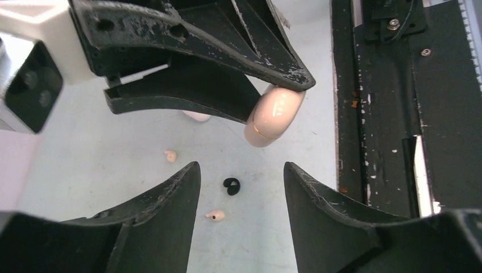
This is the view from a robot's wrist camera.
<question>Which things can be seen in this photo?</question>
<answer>Black mechanical fingers, a smooth tan-orange rounded piece, small tan pieces, a small black piece, a pale surface, a dark speckled strip</answer>
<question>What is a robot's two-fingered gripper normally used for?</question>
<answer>Grasping and holding objects</answer>
<question>Tell me the actual length of the object located at (273,113). (Unit: inches)</question>
<answer>Approximately 1.6 in.</answer>
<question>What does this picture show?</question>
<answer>A wrist or gripper camera looks down at a pale surface with a few small scattered pieces, with black mechanical fingers and a dark, speckled strip in view.</answer>
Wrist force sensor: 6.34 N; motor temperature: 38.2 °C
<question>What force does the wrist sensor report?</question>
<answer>6.34 N</answer>
<question>teleop here, will the object located at (273,113) fit between the pads at 1.4 in open?</question>
<answer>Yes.</answer>
